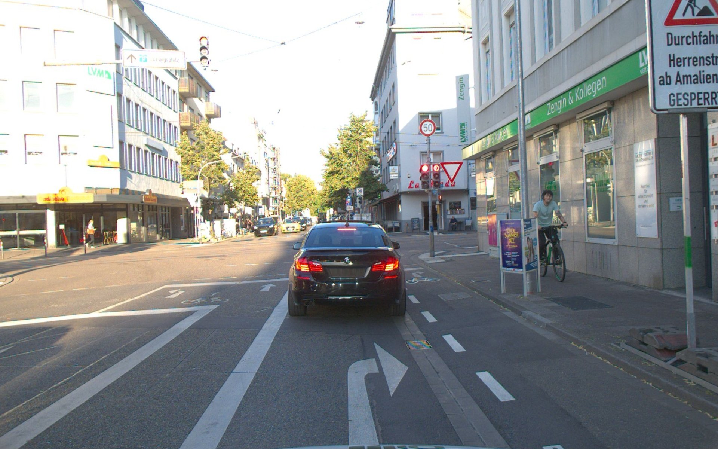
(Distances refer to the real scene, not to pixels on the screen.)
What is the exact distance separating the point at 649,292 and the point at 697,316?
223cm

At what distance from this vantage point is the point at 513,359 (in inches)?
251

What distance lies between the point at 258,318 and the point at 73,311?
12.7ft

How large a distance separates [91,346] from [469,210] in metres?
44.8

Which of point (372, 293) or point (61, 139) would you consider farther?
point (61, 139)

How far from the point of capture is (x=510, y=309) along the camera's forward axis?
9471 mm

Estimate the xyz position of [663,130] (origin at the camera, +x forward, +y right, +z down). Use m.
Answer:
(9.84, 4.86, -1.40)

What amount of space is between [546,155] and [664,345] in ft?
33.1

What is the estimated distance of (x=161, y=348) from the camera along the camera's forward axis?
7432 millimetres

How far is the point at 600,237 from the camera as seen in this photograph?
40.2 ft

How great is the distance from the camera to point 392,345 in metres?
7.48

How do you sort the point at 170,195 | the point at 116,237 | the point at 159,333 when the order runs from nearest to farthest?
the point at 159,333
the point at 116,237
the point at 170,195

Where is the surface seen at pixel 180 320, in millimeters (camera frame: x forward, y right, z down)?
(9409, -2883, 1477)

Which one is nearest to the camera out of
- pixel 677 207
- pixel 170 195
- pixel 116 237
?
pixel 677 207

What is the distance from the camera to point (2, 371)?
249 inches

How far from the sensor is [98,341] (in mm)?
7876

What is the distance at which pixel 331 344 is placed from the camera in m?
7.50

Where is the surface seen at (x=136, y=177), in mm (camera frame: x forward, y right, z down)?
(43338, -16385, -2947)

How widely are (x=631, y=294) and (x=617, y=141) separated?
10.1ft

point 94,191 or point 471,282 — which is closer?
point 471,282

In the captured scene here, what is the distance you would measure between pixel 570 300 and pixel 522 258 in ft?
3.96

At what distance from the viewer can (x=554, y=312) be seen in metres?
8.42

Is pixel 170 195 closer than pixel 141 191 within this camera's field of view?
No
